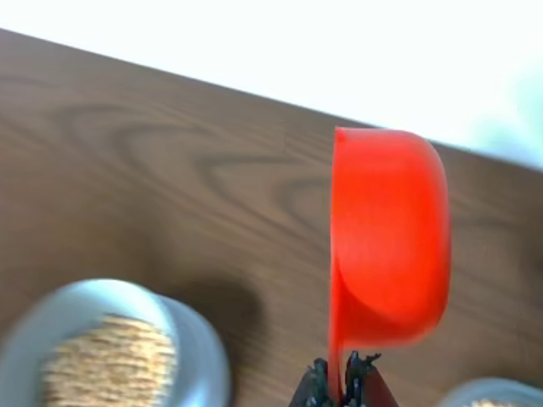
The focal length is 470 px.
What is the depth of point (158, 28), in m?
0.489
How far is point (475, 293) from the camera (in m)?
0.373
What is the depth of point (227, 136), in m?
0.485
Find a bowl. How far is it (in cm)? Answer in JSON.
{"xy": [67, 313], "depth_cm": 32.6}
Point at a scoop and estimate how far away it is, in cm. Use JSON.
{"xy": [392, 218], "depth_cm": 9.8}
